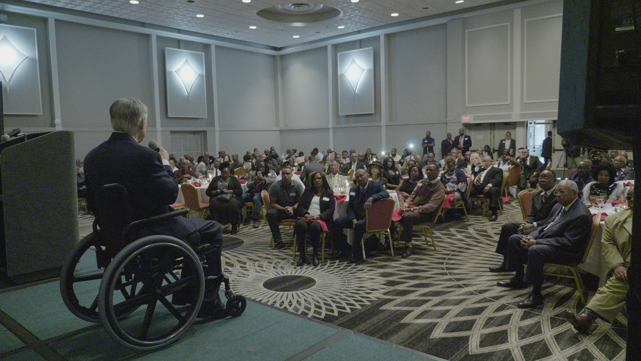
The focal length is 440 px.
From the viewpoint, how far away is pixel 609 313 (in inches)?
123

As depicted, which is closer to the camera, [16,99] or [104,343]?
[104,343]

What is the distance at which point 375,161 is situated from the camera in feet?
27.7

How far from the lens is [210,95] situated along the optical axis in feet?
57.7

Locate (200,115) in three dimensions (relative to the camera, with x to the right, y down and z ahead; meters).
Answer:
(-4.70, -2.56, 17.12)

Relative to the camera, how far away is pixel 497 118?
14492 mm

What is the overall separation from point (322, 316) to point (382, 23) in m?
14.4

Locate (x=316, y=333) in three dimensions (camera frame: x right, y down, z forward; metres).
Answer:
(-0.03, 1.06, 3.02)

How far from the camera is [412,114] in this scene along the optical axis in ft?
54.4

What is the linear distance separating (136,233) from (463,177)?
6846 mm

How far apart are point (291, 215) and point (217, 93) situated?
41.7 feet

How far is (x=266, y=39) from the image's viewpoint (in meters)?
18.2

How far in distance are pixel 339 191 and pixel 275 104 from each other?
1427cm

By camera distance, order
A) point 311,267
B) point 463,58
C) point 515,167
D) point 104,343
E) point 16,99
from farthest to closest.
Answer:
point 463,58 → point 16,99 → point 515,167 → point 311,267 → point 104,343

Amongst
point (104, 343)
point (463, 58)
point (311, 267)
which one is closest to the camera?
point (104, 343)

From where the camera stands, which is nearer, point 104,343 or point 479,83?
point 104,343

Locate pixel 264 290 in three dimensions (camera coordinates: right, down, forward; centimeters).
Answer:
(-57, 111, 443)

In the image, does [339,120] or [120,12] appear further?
[339,120]

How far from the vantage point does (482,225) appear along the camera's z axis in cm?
752

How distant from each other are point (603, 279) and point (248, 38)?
1673 centimetres

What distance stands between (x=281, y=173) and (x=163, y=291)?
13.9 feet

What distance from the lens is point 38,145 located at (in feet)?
12.9

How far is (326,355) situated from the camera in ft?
8.86
